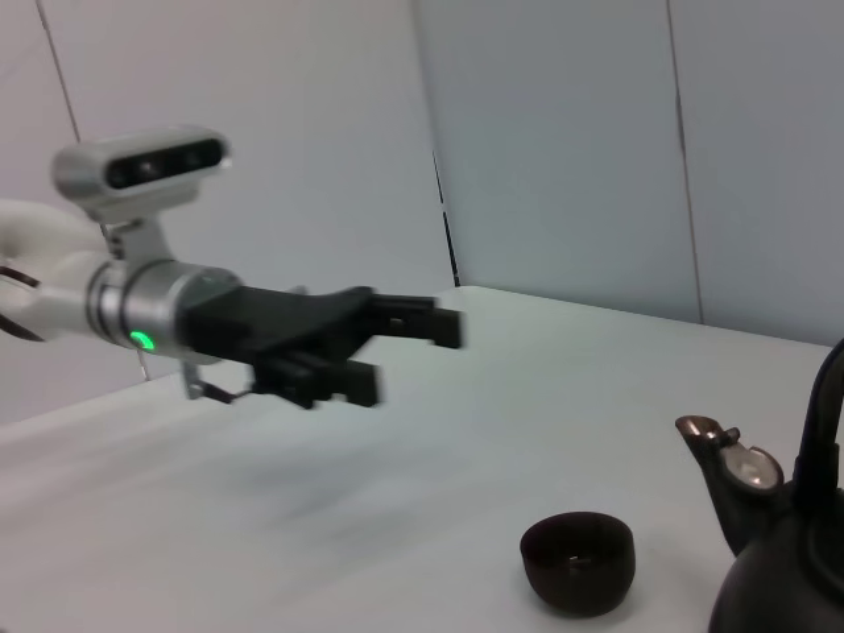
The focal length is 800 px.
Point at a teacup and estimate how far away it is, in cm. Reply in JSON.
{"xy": [576, 563], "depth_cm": 36.8}
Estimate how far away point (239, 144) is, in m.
0.866
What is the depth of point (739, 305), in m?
0.680
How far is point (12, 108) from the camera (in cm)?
75.7
